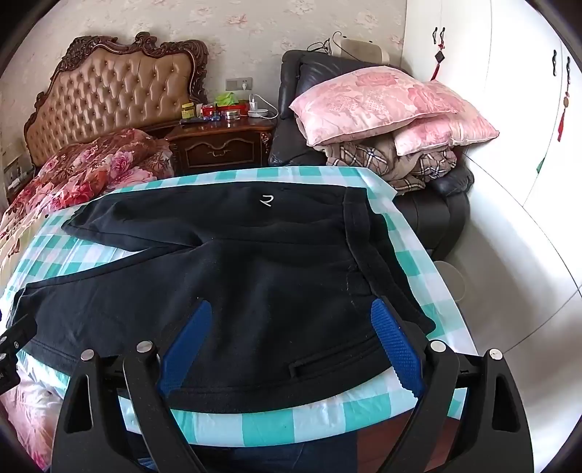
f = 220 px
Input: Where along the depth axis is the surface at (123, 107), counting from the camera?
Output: Close to 100.4 cm.
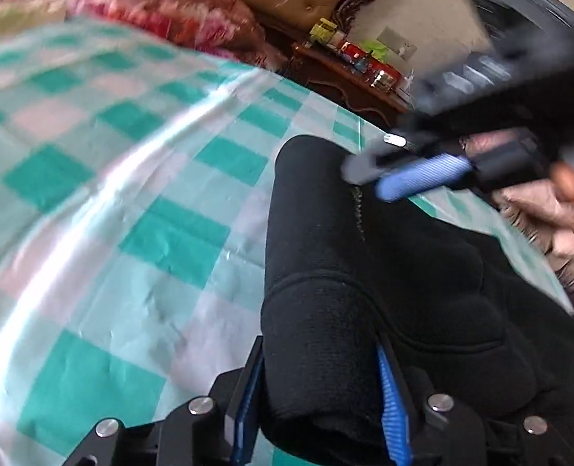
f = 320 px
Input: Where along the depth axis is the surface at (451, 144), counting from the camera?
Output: Close to 12.5 cm.
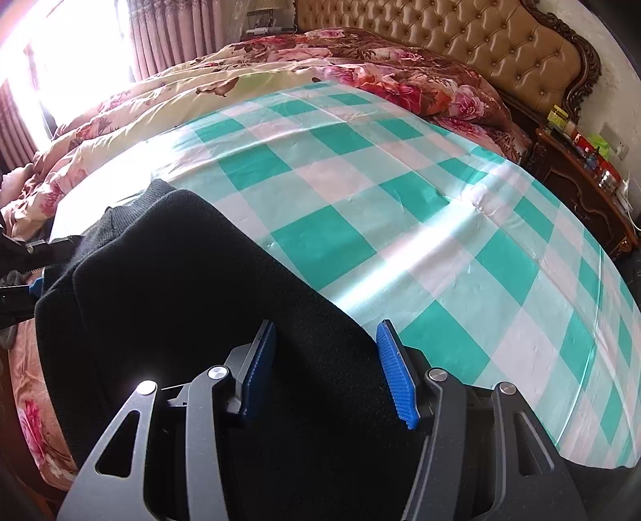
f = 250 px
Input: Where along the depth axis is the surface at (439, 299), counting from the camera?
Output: Close to 14.9 cm.
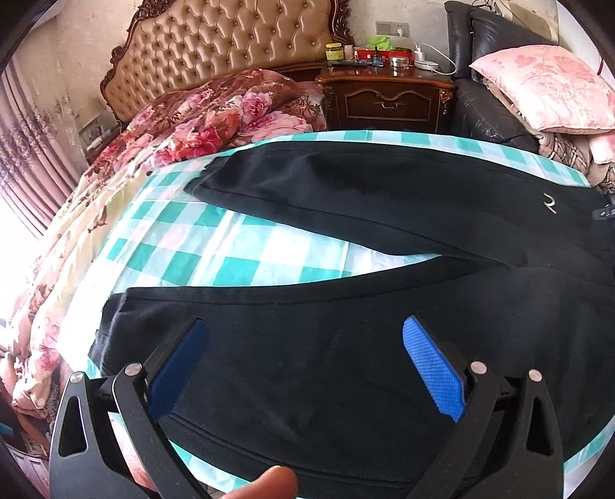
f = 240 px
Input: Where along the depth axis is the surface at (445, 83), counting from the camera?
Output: Close to 63.7 cm.
